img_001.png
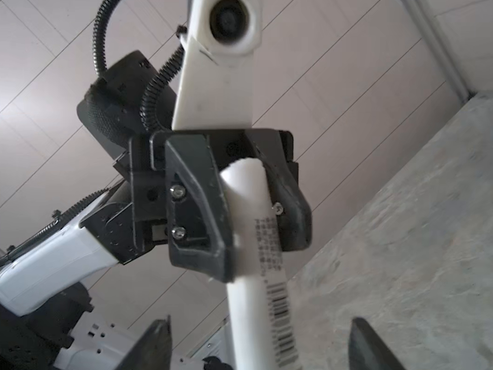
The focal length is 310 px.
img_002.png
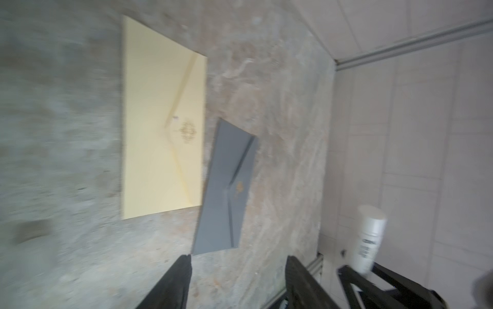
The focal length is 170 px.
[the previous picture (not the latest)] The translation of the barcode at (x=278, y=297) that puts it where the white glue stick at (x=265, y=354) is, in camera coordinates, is 5mm to the left, 15mm down and 7mm back.
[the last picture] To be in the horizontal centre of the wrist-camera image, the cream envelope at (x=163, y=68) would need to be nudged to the right.
